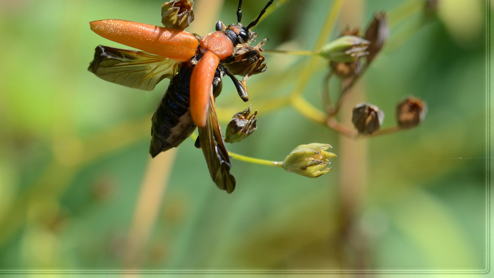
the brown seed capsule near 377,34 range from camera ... 8.3 cm
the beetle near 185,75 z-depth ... 7.9 cm
